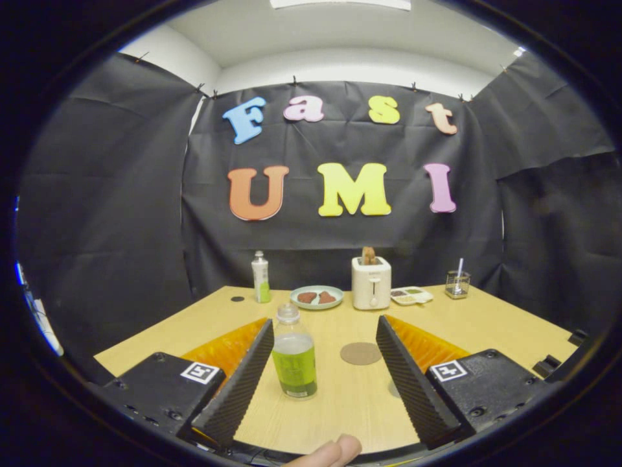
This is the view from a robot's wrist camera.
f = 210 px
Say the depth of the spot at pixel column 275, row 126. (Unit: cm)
Roughly 99.8 cm.
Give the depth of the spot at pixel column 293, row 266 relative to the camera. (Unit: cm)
Roughly 94.6 cm.
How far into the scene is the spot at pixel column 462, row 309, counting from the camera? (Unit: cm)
Roughly 49.0 cm.
